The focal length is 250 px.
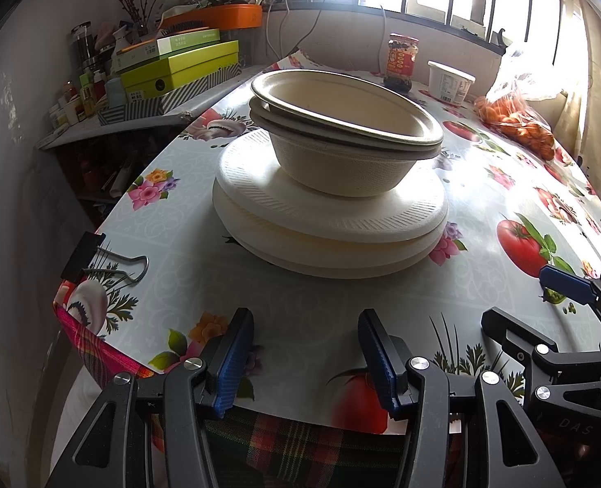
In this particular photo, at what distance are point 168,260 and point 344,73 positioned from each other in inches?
25.73

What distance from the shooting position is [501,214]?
18.8 centimetres

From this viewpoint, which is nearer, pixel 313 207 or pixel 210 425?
pixel 210 425

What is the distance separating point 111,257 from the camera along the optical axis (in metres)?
0.154

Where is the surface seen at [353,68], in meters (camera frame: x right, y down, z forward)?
(0.155, -0.529, 0.610)

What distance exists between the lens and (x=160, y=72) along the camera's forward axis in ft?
1.090

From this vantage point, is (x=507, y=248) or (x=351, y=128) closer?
(x=351, y=128)

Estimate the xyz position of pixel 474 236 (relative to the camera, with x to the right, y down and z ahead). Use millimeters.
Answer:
(140, -7, 168)

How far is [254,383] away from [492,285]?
164 mm

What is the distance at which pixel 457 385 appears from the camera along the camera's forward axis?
6.4 centimetres

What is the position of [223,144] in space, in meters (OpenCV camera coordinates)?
(-0.086, -0.112, 0.256)

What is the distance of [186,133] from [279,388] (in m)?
0.284

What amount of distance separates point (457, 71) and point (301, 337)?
64.1 centimetres

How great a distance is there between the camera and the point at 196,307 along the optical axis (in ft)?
0.432

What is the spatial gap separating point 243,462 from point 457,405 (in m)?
0.091

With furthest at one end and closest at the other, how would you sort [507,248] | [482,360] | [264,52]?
[264,52]
[507,248]
[482,360]

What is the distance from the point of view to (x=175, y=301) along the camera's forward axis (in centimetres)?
13.3

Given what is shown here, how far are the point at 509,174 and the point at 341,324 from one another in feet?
1.052

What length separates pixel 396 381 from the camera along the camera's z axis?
0.068 metres

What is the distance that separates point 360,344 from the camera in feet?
0.372

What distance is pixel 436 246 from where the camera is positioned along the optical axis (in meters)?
0.160

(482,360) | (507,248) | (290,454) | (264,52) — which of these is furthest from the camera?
(264,52)
